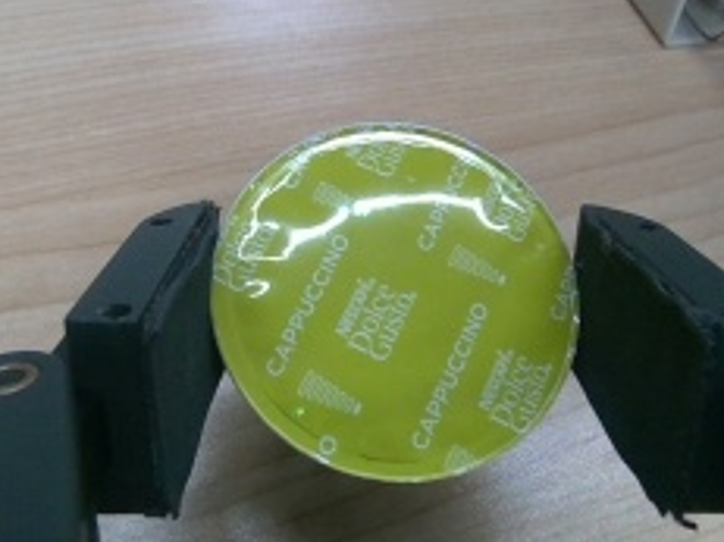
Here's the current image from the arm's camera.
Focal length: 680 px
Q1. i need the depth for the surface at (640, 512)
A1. About 12.6 centimetres

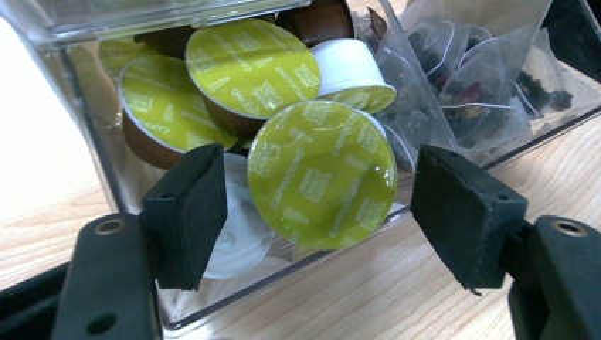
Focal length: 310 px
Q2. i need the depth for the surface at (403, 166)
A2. About 16.9 centimetres

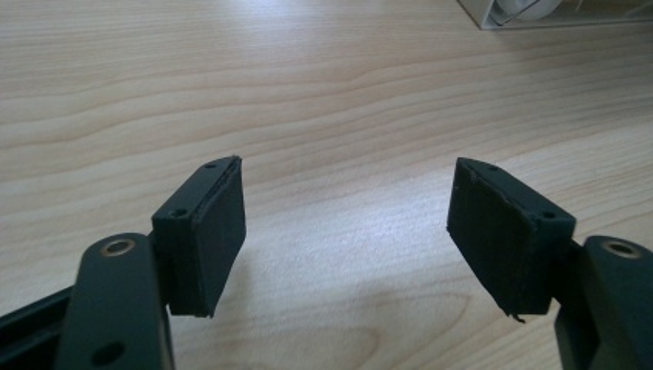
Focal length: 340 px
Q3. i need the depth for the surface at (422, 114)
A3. About 17.8 centimetres

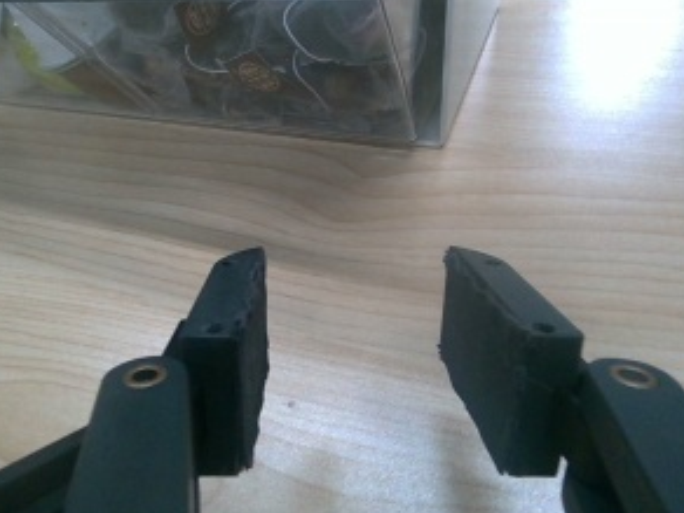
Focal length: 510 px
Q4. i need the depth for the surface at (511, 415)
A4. About 7.5 centimetres

